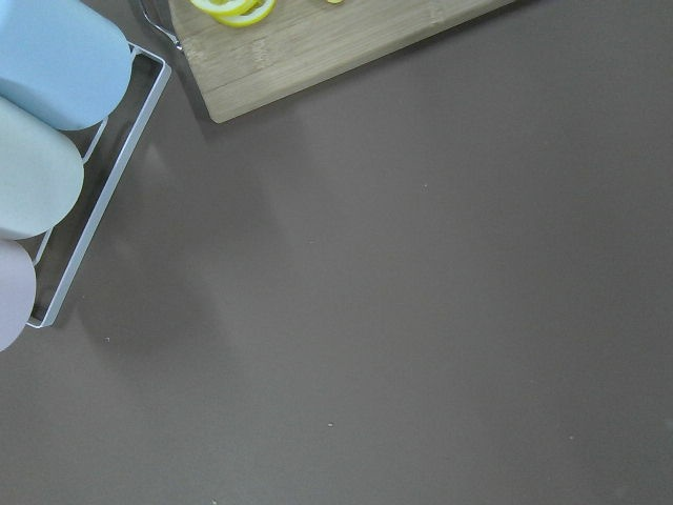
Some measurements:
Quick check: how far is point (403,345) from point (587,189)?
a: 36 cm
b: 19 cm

b

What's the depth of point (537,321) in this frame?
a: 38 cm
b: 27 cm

a

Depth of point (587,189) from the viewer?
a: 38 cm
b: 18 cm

a

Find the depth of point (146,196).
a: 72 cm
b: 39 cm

b

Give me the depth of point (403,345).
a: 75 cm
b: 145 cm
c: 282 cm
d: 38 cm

d

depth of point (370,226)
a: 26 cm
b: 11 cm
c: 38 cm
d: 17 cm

c

